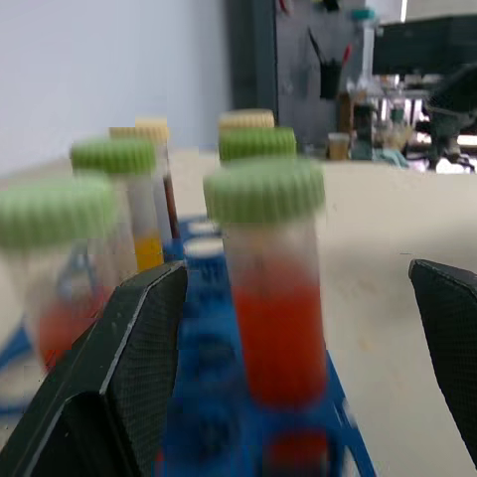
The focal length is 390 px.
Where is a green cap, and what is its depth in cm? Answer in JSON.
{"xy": [265, 191], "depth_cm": 10.3}
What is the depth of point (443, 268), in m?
0.09
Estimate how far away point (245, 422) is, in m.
0.12
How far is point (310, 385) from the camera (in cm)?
12.8
